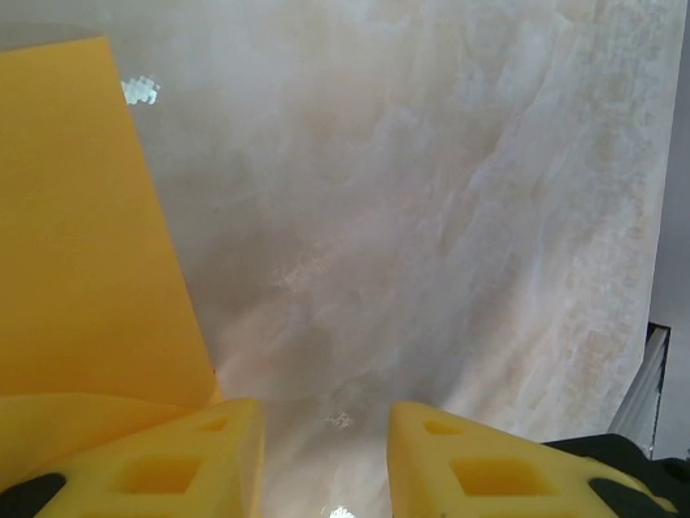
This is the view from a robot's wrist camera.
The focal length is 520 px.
the paper located at <31, 219> vertical offset from gripper line, end-effector frame (inches; positive means down) = -1.7
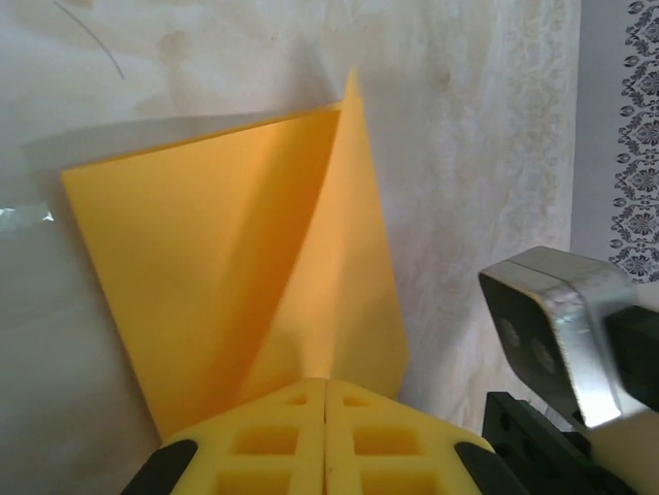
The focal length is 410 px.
the sheet located at <227, 258> vertical offset from gripper line, end-effector frame (inches; positive means down) = -1.2
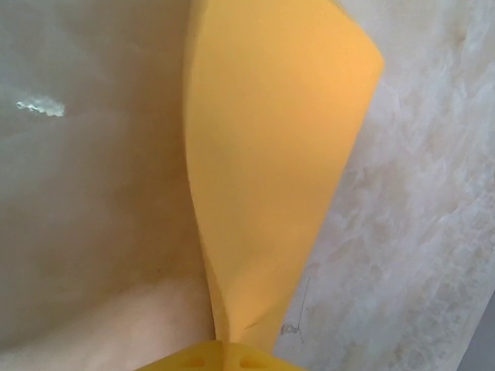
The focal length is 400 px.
the sheet located at <272, 153> vertical offset from gripper line, end-effector frame (inches; use signs: + is down) = -1.5
